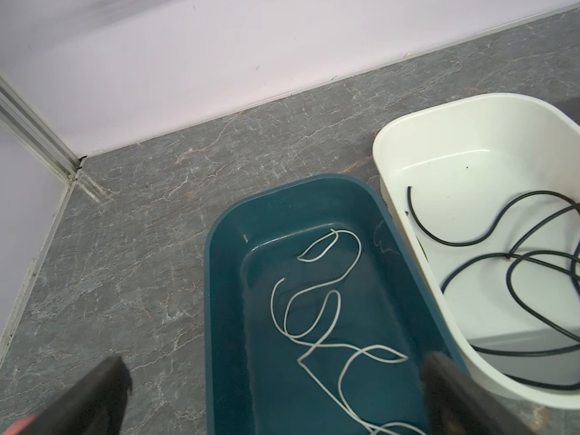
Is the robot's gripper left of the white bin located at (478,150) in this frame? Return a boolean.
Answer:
True
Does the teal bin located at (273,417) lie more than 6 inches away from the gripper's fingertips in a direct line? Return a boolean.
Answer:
True
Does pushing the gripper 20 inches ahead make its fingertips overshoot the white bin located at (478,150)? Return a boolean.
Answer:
True
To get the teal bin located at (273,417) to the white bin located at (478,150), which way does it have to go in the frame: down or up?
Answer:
up
